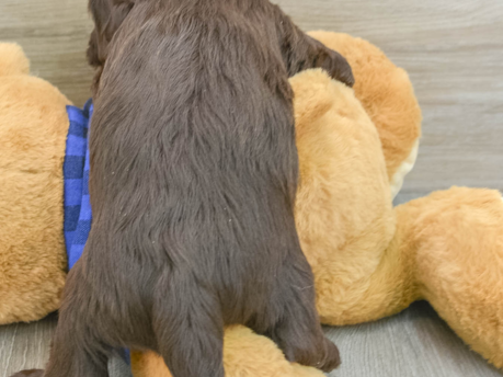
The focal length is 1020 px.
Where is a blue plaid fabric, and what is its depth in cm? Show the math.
Pixel: (77, 181)
Endpoints: (70, 269), (79, 109)
Size in pixels = sqrt((79 - 70)^2 + (269 - 109)^2) = 160 px
Actual size: about 9.4 cm
Depth = focal length * actual size / size in pixels = 1020 * 9.4 / 160 = 59.9 cm
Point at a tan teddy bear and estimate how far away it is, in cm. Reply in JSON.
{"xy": [344, 218], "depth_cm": 59.3}
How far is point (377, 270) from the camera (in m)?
0.619
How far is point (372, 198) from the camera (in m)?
0.605
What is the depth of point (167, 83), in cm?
51.6
